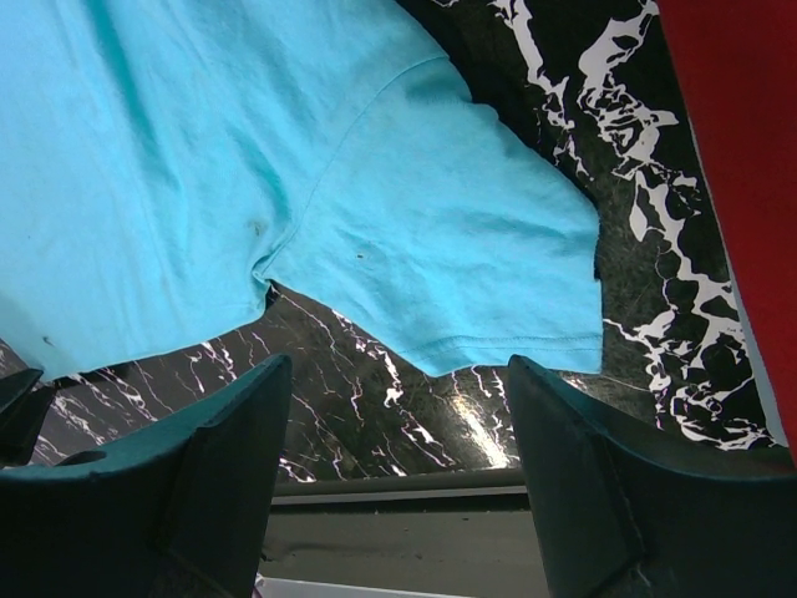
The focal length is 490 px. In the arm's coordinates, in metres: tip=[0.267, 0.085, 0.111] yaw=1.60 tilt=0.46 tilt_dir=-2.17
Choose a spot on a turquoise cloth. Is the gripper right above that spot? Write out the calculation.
Turquoise cloth: at (203, 150)
Spot straight below the gripper: (480, 231)
Error right in the picture ~ -0.151 m
Error up in the picture ~ 0.023 m
Picture right, in the arm's axes = (cos(yaw), sin(yaw)) = (cos(1.60), sin(1.60)) = (-0.029, 1.000)
Picture up, in the arm's axes = (-sin(yaw), cos(yaw)) = (-1.000, -0.029)
Move = error right * picture right + error up * picture up = -0.151 * (-0.029, 1.000) + 0.023 * (-1.000, -0.029) = (-0.019, -0.152) m
New position = tip + move = (0.267, 0.085) + (-0.019, -0.152) = (0.248, -0.067) m
Length of the move = sqrt((-0.019)**2 + (-0.152)**2) = 0.153 m
Lined up (within 0.02 m)? 0.153 >= 0.02, so no
